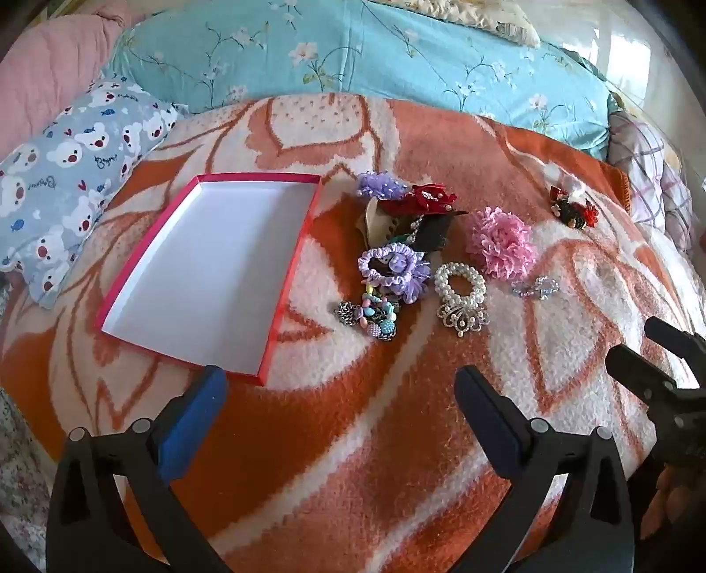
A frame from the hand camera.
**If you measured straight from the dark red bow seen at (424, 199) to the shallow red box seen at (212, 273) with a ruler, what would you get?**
around 27.4 cm

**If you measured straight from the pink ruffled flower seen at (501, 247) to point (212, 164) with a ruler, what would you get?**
around 48.4 cm

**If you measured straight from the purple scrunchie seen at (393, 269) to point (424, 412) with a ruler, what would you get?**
around 14.5 cm

